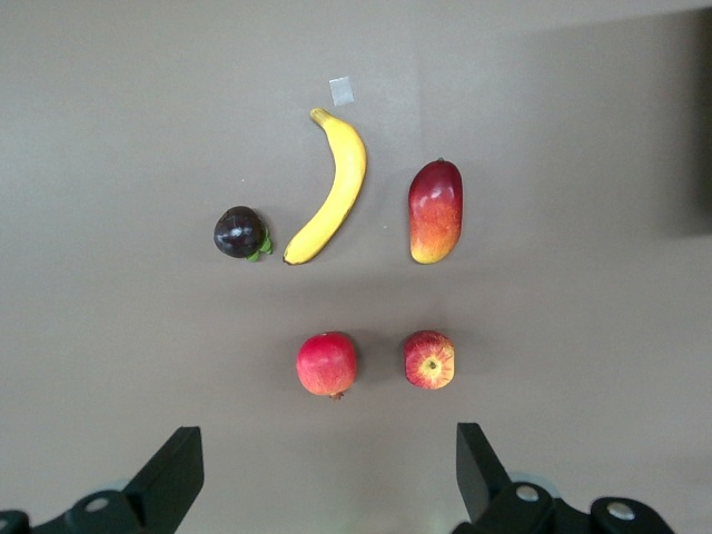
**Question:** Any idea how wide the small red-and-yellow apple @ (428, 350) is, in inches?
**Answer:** 2.4 inches

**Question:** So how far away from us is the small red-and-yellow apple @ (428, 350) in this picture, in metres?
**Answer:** 0.522 metres

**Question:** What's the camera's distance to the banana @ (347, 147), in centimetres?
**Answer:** 49.8 centimetres

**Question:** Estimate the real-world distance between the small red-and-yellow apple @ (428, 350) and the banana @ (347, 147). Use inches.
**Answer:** 10.2 inches

